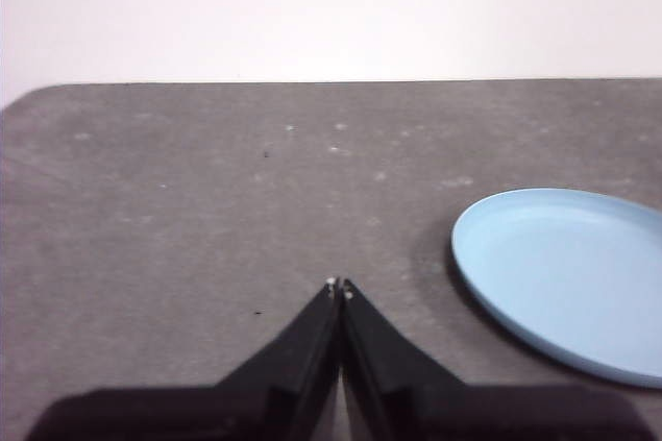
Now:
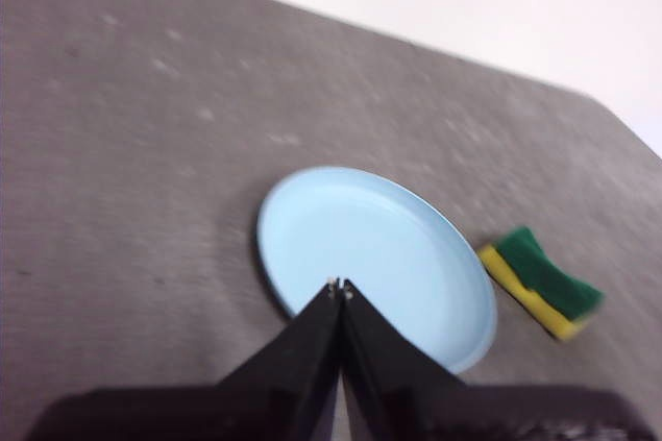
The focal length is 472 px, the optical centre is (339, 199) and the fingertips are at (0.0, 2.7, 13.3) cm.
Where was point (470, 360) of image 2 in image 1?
out of view
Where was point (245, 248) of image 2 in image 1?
[443, 276]
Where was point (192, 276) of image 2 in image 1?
[398, 305]
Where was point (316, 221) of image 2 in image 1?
[511, 243]
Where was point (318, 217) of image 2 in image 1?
[512, 239]
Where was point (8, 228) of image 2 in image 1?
[240, 281]
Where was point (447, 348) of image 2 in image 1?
out of view
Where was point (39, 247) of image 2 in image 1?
[265, 292]
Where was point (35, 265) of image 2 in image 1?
[265, 305]
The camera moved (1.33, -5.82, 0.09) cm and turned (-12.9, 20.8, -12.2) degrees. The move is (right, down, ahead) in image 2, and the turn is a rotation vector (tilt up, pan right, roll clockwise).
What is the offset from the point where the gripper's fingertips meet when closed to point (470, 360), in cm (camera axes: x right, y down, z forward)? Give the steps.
Match in image 1: out of view, so can't triangulate
Depth by eye ≈ 35.0 cm
Right of the camera = (x - centre x) · depth / focal length = (470 - 339) · 35.0 / 472 = 9.7 cm
Down from the camera = (y - centre y) · depth / focal length = (360 - 199) · 35.0 / 472 = 11.9 cm
Offset = (right, down, depth) - fingertips = (9.7, 11.9, 35.0) - (0.0, 2.7, 13.3) = (9.7, 9.2, 21.7) cm
Between the fingers? no
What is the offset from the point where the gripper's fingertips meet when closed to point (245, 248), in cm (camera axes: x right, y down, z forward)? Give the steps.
Match in image 1: (443, 276)
Lens distortion: small
Without the rotation = (443, 276) rotated by (12.9, -20.8, 12.2) degrees = (263, 170)
Disparity in y = 170 - 248 = -78 px
Pixels from centre = 170 - 199 = -29 px
Depth = (focal length · move down - pixels from centre · move ahead) / disparity = (472 · (-5.82) - (-29) · 0.09) / (-78) = (-2747.04 - (-2.61)) / (-78) = -2744.43 / (-78) = 35.2 cm
Right of the camera = (x - centre x) · depth / focal length = (245 - 339) · 35.2 / 472 = -7.0 cm
Down from the camera = (y - centre y) · depth / focal length = (248 - 199) · 35.2 / 472 = 3.7 cm
Offset = (right, down, depth) - fingertips = (-7.0, 3.7, 35.2) - (0.0, 2.7, 13.3) = (-7.0, 1.0, 21.9) cm
Between the fingers? no
